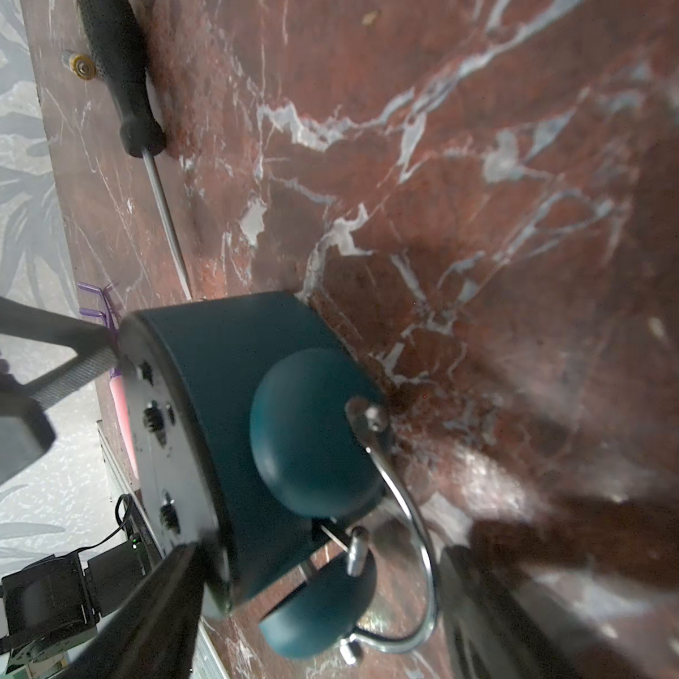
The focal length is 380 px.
Q: Horizontally in the image, which side of the screwdriver at (124, 69) is the gripper on?
A: right
Q: After the gripper moves 20 centimetres in its pointing direction, are the fingertips short of the point level with the battery at (78, 65)? Reply YES or NO.
A: YES
Q: i want the screwdriver at (124, 69) where the battery at (78, 65) is. how far left/right, up/down and forward/back in camera terms? Give it in centimetres. No need to be exact. Use signs: + is right and down and forward.
A: -8, -6, +8
